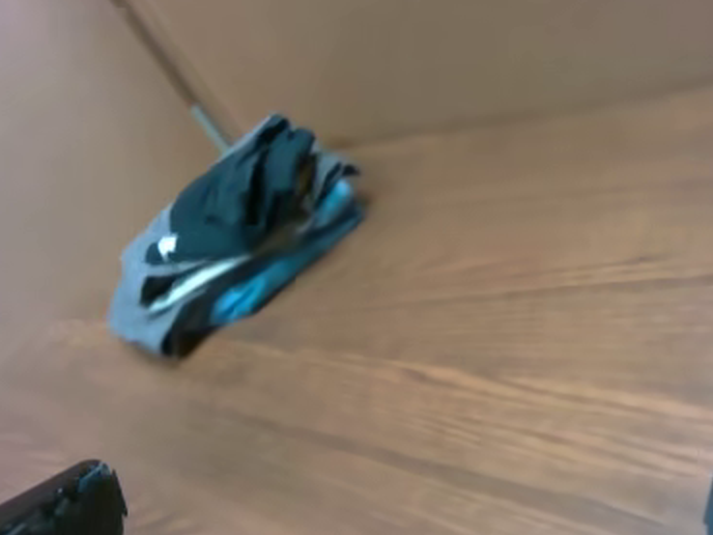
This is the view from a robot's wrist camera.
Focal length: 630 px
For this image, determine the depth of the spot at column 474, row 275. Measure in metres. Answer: About 0.516 metres.
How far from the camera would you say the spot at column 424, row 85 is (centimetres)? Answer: I'd estimate 76.3 centimetres.
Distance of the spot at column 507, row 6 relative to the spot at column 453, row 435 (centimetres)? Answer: About 44.8 centimetres apart.
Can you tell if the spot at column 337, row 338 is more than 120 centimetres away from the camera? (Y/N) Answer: N
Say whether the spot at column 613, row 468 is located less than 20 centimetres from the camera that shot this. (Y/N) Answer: N
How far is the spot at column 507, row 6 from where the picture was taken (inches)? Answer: I'd say 24.6 inches.
